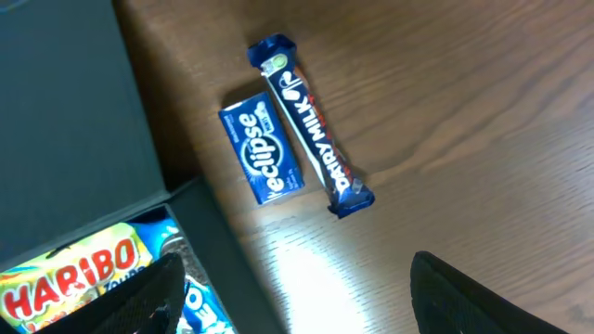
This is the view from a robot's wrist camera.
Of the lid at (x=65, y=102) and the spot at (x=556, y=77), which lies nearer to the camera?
lid at (x=65, y=102)

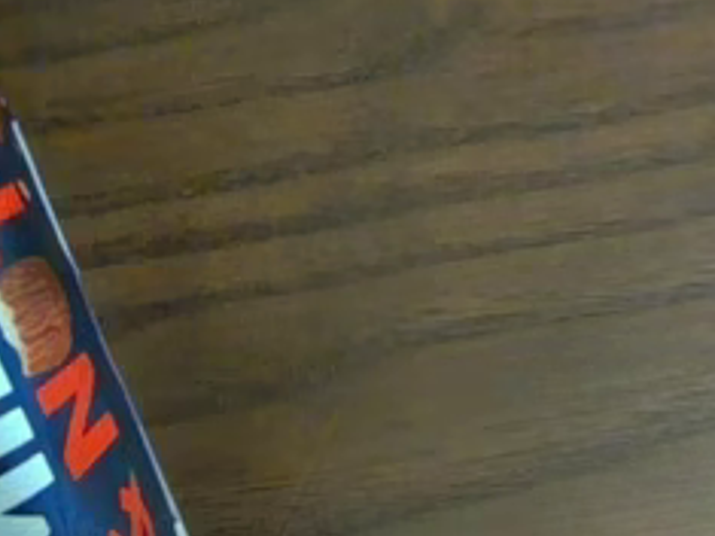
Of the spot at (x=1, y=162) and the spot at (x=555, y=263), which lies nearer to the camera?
spot at (x=1, y=162)

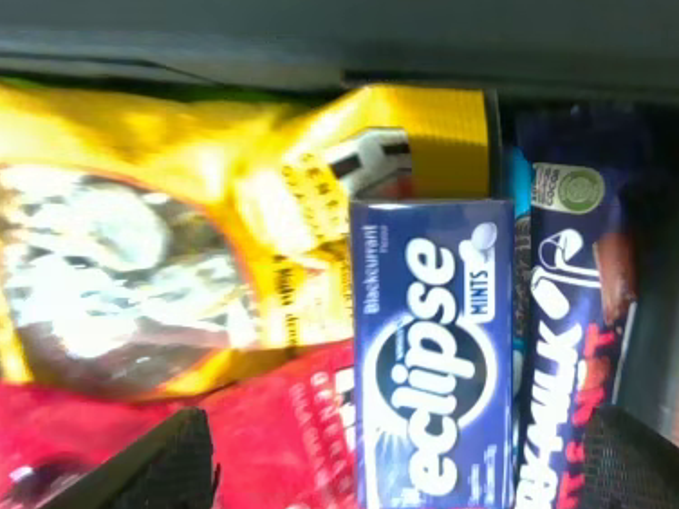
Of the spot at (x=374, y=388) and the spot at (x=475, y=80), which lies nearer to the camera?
spot at (x=475, y=80)

